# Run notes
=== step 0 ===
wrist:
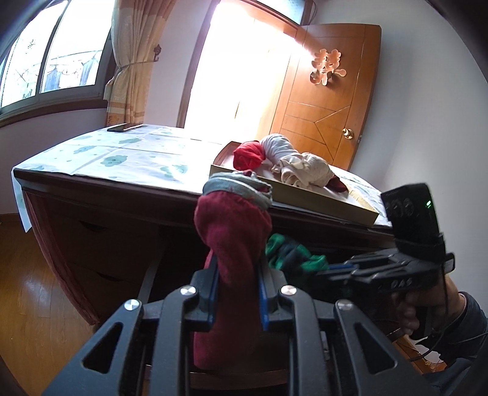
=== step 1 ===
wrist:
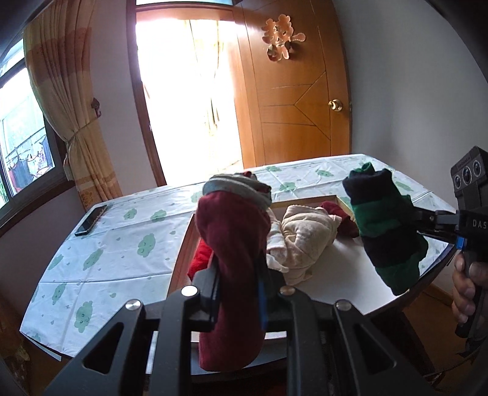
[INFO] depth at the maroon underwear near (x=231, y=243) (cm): 9
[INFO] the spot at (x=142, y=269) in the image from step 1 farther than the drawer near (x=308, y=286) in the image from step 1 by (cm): 7
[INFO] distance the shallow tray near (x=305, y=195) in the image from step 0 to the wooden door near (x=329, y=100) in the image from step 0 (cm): 111
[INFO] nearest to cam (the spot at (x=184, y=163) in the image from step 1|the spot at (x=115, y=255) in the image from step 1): spot at (x=115, y=255) in the image from step 1
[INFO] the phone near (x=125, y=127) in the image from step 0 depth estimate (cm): 51
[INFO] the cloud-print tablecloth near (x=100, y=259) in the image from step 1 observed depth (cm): 31
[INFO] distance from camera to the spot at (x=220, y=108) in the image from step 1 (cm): 267
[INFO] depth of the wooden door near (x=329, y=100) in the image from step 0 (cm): 97
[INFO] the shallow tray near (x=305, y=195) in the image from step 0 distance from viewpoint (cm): 25
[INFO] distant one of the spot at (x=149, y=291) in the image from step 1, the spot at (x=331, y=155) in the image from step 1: spot at (x=331, y=155) in the image from step 1
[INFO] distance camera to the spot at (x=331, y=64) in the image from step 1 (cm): 64
